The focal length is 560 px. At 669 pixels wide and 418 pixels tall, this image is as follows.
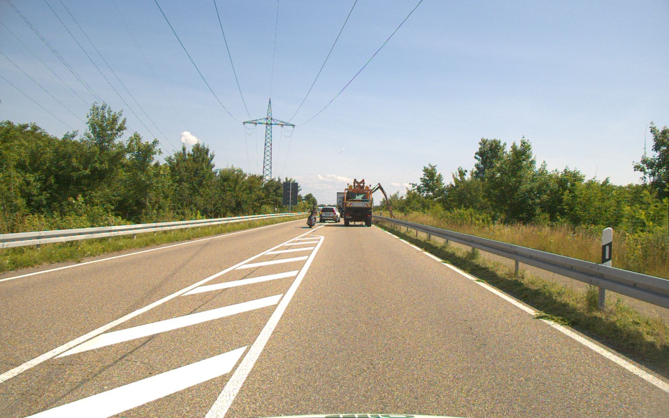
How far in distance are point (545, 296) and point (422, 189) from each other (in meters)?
60.8

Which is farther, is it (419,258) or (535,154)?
(535,154)

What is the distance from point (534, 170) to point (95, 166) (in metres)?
30.9

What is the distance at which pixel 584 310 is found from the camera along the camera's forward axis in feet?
26.8

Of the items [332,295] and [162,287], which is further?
[162,287]

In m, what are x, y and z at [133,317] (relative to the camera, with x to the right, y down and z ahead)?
(-2.81, 1.45, 7.65)

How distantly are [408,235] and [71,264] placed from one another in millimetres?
17811

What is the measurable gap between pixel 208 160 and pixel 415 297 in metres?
48.3

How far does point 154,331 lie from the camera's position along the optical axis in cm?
716

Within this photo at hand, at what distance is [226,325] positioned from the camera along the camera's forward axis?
726 centimetres

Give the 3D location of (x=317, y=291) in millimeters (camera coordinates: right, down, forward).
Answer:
(-400, 1480, 10144)

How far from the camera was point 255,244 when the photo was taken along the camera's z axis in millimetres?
22007

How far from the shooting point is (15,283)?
1072cm

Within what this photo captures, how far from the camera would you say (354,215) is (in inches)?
1815

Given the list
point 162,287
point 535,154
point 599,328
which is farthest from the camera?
point 535,154

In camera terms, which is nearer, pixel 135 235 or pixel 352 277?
pixel 352 277

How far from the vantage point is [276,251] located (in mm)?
19002

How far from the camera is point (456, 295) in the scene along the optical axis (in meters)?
9.92

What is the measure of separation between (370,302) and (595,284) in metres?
3.40

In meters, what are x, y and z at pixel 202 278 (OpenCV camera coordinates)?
(-2.88, 1.45, 11.78)

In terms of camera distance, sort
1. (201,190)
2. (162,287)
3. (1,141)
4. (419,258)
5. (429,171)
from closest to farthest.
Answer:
(162,287) < (419,258) < (1,141) < (201,190) < (429,171)

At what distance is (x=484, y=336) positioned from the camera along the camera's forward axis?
682 centimetres

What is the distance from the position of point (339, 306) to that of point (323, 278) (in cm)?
344
